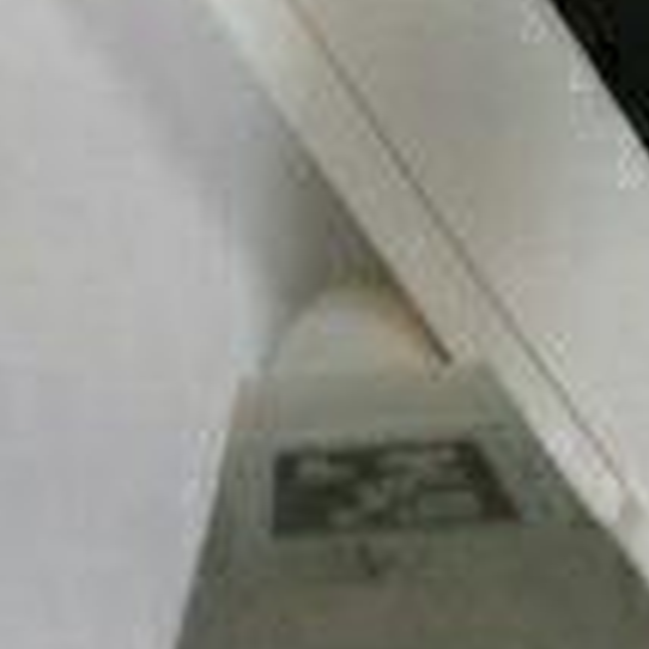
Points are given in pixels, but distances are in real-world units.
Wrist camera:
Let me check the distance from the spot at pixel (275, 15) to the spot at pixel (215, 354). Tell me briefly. Roughly 39 mm.
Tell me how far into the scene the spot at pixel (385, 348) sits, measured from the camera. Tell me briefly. About 142 mm from the camera.
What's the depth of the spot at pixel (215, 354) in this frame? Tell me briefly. Depth: 152 mm.
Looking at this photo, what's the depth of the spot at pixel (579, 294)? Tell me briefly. The depth is 128 mm.
